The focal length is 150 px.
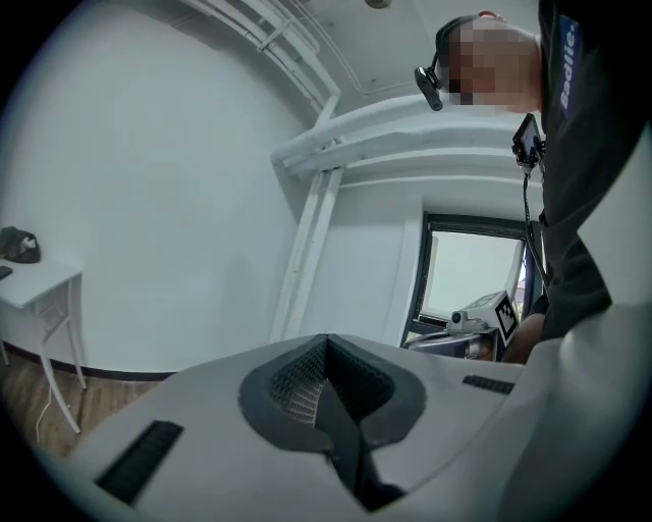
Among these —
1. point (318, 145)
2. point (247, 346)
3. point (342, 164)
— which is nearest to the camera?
point (318, 145)

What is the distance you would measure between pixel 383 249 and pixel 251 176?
4.119ft

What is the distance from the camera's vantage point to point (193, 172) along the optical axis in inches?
31.99

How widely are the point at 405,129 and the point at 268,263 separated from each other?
1.54m

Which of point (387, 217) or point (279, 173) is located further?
point (279, 173)

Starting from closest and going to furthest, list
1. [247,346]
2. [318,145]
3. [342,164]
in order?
1. [318,145]
2. [342,164]
3. [247,346]

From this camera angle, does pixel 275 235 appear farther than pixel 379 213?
Yes

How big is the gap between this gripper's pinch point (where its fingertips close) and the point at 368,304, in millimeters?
1008

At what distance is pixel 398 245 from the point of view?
1.01m

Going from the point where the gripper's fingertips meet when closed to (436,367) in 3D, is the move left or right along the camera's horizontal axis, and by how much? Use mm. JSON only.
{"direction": "right", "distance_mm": 46}

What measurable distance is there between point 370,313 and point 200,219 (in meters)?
1.40

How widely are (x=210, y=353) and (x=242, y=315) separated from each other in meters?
0.45

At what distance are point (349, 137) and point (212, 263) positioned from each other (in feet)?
5.17

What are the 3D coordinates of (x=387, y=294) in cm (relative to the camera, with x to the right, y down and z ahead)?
(41.5, 22.5, 98.1)

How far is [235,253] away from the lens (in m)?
1.18

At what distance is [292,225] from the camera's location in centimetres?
161.0

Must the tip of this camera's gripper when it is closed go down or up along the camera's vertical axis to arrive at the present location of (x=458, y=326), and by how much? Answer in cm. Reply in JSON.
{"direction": "down", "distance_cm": 5.6}

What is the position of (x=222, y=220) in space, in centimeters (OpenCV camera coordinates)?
(-80.9, -31.4, 105.7)

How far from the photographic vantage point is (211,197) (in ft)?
3.14

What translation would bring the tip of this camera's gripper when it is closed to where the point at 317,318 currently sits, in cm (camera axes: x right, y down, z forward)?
(-8.0, 43.6, 114.1)

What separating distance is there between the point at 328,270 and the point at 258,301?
0.74 metres

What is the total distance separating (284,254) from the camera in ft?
5.14

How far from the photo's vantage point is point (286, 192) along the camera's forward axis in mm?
1489

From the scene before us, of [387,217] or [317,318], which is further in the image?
[317,318]

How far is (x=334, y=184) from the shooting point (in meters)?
1.21

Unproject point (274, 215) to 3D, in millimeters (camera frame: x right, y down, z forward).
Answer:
(-496, -437, 1417)

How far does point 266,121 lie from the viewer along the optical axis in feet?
3.76
